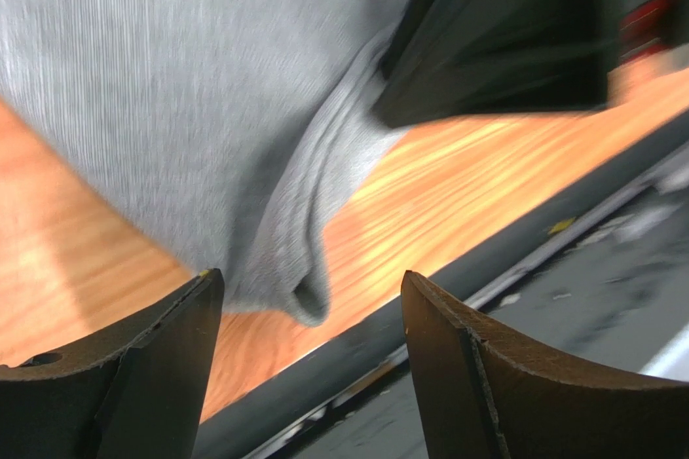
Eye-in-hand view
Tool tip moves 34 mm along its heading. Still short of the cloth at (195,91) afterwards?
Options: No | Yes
Yes
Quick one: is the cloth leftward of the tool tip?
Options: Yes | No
Yes
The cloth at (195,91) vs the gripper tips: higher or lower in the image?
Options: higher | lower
higher
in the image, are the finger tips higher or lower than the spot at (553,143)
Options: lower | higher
lower
